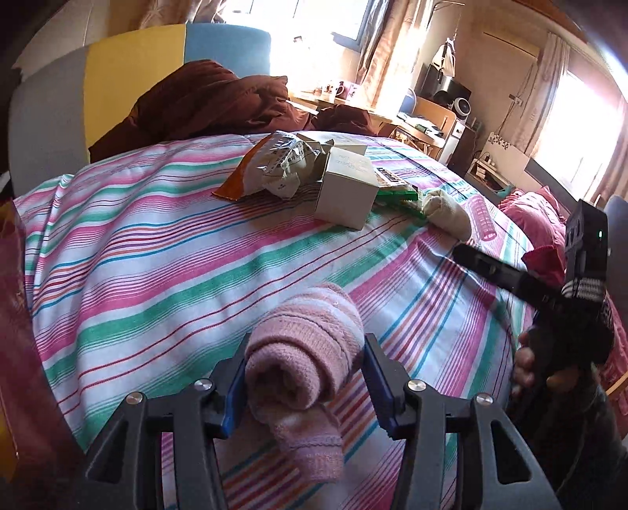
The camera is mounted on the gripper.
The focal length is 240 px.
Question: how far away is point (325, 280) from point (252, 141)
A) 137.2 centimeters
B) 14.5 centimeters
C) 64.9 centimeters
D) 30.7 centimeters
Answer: D)

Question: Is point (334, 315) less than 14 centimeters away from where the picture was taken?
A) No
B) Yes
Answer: B)

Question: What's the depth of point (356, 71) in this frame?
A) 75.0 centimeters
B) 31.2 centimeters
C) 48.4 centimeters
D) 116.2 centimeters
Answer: D)

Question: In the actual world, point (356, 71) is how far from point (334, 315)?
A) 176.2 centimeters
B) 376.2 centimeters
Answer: A)

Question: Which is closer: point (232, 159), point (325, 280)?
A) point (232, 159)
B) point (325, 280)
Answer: B)

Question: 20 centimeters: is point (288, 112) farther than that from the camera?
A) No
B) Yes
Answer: B)

